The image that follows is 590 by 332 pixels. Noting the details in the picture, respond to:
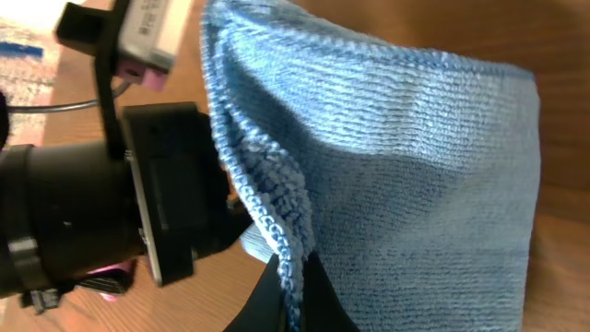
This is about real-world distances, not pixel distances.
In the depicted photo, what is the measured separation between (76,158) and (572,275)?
0.211 m

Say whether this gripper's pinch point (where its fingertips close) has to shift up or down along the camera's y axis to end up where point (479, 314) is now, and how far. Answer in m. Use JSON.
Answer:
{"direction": "down", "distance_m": 0.029}

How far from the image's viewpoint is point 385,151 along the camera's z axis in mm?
134

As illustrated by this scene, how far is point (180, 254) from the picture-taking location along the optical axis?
106 mm

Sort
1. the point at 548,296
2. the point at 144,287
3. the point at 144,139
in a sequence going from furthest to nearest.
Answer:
the point at 144,287 > the point at 548,296 > the point at 144,139

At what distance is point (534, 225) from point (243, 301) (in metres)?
0.193

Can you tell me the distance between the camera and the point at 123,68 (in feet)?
0.435

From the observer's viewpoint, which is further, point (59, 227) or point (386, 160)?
point (386, 160)

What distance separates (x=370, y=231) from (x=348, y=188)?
0.072 ft

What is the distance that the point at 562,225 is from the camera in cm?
12.8

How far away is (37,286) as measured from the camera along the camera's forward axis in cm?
10.9

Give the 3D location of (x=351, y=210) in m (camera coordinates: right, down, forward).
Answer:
(0.027, 0.021, 0.137)

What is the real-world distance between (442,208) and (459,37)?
0.100 m

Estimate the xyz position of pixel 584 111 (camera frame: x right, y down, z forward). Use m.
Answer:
(0.127, -0.023, 0.129)

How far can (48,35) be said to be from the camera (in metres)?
0.879

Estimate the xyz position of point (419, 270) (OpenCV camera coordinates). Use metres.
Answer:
(0.056, 0.047, 0.131)

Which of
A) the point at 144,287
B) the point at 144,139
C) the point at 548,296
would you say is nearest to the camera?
the point at 144,139

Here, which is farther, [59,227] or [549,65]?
[549,65]

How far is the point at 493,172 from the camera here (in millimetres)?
128

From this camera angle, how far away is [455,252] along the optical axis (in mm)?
129

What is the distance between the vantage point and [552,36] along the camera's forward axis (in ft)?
0.457

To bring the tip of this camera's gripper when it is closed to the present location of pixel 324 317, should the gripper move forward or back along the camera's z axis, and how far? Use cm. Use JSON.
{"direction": "back", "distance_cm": 3.8}

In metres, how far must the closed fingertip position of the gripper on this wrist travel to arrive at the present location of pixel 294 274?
0.023

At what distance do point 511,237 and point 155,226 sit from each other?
143mm

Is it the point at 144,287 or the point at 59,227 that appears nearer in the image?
the point at 59,227

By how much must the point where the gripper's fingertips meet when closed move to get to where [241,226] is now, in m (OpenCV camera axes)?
(-0.025, -0.004, 0.054)

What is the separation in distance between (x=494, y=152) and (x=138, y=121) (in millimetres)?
143
